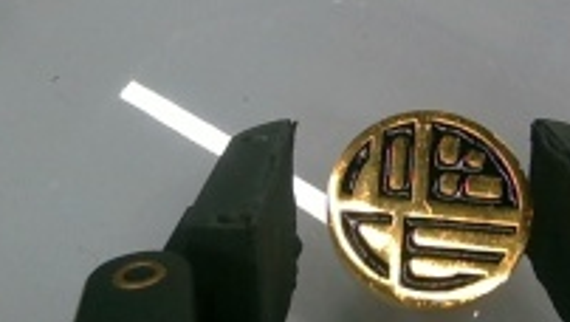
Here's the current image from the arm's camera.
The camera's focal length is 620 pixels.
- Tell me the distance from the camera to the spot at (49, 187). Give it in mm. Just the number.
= 150
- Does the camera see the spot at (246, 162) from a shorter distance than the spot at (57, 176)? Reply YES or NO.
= YES
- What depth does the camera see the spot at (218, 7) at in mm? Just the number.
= 163
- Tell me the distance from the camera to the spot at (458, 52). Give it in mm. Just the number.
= 147
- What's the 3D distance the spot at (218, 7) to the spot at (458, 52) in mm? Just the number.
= 64
